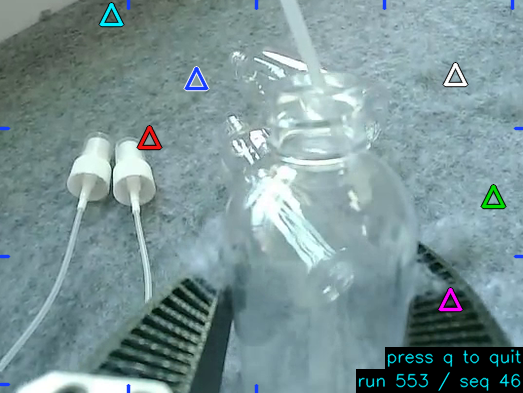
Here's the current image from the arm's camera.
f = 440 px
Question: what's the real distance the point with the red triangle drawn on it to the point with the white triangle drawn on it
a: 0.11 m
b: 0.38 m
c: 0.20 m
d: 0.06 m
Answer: c

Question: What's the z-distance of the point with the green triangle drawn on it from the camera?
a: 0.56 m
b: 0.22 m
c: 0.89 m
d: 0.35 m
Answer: b

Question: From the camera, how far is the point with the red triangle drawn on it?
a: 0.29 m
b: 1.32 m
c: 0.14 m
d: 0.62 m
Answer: a

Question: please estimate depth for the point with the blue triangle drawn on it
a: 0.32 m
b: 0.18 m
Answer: a

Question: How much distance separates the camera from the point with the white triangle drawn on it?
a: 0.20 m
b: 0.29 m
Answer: b

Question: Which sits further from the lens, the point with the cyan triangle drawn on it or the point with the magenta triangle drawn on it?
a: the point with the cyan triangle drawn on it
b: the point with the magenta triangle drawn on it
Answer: a

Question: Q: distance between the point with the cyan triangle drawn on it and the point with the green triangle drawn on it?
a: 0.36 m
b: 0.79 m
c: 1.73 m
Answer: a

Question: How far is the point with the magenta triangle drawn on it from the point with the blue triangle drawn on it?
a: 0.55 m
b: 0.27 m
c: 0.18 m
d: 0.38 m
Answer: b

